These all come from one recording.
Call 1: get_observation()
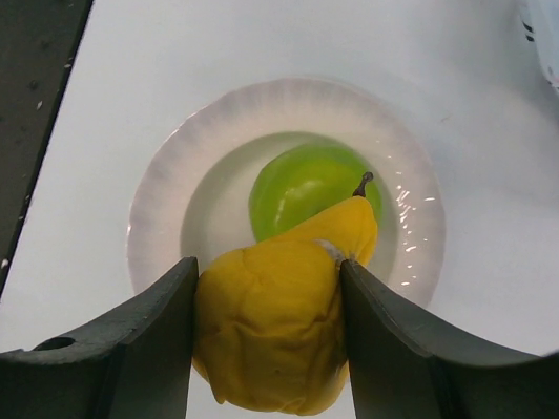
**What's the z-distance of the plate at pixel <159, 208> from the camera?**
24.6 cm

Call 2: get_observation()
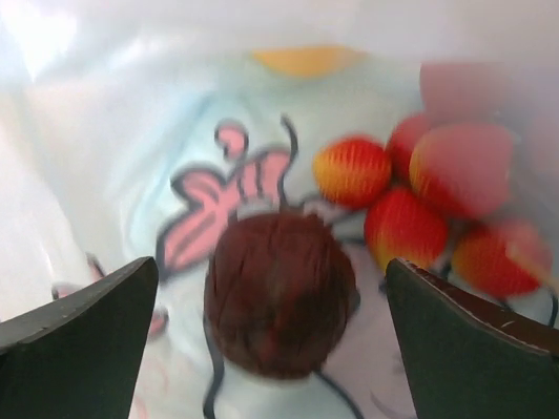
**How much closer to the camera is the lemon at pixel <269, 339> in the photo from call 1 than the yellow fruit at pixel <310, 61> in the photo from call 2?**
12.6 cm

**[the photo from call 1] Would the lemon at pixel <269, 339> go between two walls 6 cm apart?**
yes

